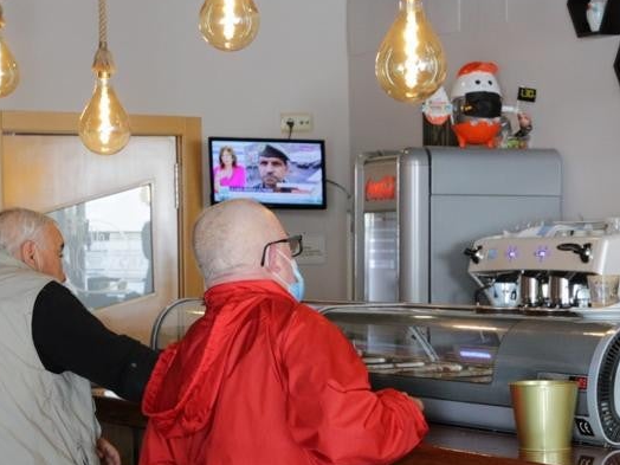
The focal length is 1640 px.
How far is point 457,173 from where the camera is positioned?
262 inches

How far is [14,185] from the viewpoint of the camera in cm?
777

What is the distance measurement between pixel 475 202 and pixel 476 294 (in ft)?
1.26

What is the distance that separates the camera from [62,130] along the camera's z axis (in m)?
7.81

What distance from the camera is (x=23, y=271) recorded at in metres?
3.98

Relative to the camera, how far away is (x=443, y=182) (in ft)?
21.8

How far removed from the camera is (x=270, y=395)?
297 centimetres

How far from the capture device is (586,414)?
309cm

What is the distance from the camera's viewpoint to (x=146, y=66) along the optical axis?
7.95 metres

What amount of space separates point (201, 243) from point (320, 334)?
33 centimetres

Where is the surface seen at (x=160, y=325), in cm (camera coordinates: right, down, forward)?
(-44, 28, 488)

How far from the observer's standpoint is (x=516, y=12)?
708cm

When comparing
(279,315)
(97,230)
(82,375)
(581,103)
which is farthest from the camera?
(97,230)

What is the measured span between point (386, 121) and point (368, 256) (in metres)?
1.15

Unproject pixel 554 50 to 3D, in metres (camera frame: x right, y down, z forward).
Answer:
(1.03, -0.77, 6.86)

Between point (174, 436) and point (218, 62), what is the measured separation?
16.7 feet

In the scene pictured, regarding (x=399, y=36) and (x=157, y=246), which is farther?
(x=157, y=246)

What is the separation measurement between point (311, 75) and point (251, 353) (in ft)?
17.9

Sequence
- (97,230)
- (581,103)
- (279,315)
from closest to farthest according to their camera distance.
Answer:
(279,315) → (581,103) → (97,230)

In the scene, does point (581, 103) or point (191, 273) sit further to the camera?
point (191, 273)

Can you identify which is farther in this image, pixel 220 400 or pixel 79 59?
pixel 79 59

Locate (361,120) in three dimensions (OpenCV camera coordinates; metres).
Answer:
(0.26, -0.57, 8.28)

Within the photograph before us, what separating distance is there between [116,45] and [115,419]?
357 cm
